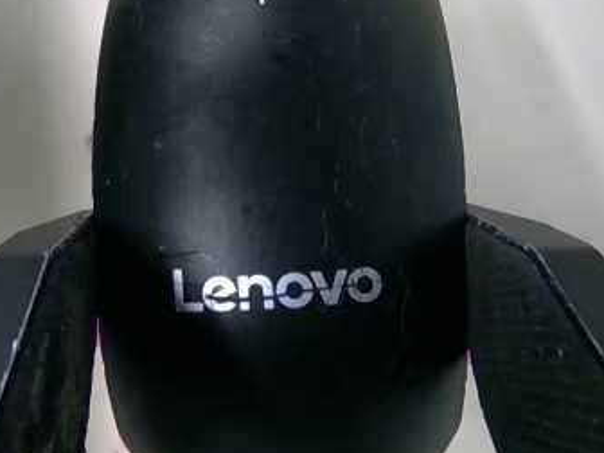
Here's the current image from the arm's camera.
* **depth order pixel x=603, y=159 vs pixel x=351, y=333 - farther:** pixel x=603, y=159
* **depth order pixel x=390, y=310 vs pixel x=45, y=317 - farther:** pixel x=390, y=310
* **sensor-to-cover @ x=277, y=171 distance:** 3.4 inches
* **pixel x=97, y=293 z-depth:** 3.6 inches
* **the cover @ x=277, y=171 distance from pixel x=351, y=333:** 0.8 inches
* **camera-to-pixel x=304, y=148 distance:** 3.4 inches
* **pixel x=536, y=364 depth value:** 3.0 inches
